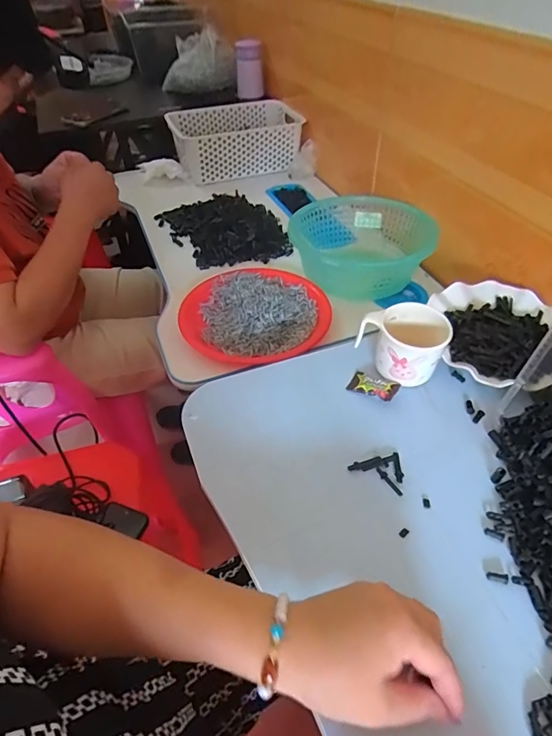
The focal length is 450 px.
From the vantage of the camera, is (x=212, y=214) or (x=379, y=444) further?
(x=212, y=214)

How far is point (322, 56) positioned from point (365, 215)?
0.510 metres

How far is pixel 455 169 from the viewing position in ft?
2.828

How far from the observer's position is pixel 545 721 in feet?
1.035

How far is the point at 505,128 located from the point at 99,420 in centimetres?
86.6

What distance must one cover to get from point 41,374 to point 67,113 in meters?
1.043

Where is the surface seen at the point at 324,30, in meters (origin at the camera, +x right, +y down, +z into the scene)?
(0.105, -0.732, 0.980)

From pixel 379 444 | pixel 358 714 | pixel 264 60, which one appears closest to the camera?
pixel 358 714

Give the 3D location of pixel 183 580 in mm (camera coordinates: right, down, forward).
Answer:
(-63, 145, 308)

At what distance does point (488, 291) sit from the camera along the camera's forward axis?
61.7 centimetres

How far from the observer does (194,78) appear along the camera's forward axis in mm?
1204

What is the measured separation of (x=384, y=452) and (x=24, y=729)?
355 millimetres

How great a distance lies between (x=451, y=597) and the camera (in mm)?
373

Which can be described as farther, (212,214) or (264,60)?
(264,60)

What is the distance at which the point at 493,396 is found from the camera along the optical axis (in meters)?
0.499

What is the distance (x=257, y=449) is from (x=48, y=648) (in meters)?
0.248

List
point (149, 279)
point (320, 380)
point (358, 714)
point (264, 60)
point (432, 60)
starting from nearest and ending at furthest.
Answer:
point (358, 714), point (320, 380), point (432, 60), point (149, 279), point (264, 60)

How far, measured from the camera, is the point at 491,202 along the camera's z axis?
2.654 feet

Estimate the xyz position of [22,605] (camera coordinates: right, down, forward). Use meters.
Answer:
(-0.154, 0.144, 0.274)

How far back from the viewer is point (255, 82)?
126.2 centimetres

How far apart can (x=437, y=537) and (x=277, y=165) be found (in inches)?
38.88

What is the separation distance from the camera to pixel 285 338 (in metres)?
0.674

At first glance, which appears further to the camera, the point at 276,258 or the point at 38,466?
the point at 276,258
